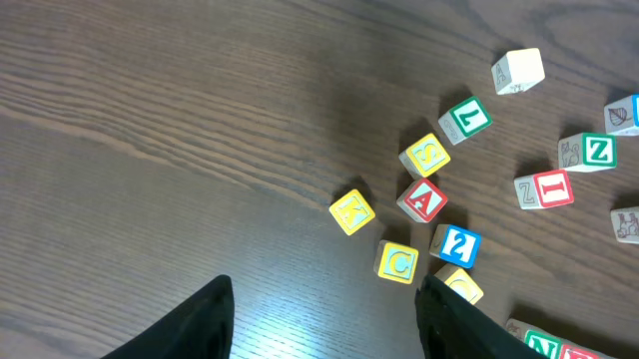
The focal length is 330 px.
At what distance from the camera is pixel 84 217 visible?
0.314 meters

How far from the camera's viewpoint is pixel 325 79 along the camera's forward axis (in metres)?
0.326

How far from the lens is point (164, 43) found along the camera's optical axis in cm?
33.4

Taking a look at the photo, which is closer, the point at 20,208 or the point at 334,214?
the point at 334,214

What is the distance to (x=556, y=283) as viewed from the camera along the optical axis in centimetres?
30.0

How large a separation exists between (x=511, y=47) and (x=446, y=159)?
5.89 inches

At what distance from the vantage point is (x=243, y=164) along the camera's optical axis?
1.043 ft

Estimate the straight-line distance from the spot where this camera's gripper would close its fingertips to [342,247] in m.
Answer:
0.215

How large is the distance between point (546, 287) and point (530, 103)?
0.179m

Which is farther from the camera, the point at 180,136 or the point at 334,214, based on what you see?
the point at 180,136

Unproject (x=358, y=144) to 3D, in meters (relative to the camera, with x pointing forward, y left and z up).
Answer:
(0.318, -0.036, 0.035)

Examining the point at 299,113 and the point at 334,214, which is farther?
the point at 299,113

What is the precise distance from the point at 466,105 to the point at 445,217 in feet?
0.347

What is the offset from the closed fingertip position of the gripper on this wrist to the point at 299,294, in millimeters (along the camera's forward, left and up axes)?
(208, 20, -74)

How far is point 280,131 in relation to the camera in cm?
32.1

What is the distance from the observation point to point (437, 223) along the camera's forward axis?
308 millimetres

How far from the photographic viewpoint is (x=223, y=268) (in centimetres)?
30.7

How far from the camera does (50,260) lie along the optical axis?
31.0 centimetres

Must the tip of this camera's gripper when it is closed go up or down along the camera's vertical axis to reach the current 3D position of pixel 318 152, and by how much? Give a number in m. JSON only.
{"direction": "up", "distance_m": 0.061}

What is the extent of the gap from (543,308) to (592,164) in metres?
0.138

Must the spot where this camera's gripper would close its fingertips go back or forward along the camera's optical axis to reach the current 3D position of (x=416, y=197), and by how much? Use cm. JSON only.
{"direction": "forward", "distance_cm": 18.6}

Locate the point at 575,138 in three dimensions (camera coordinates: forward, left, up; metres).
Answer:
(0.293, -0.232, 0.038)

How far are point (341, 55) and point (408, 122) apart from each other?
0.096 m

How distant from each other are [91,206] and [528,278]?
42.6 cm

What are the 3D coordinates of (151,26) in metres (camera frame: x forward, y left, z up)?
(0.337, 0.179, 0.161)
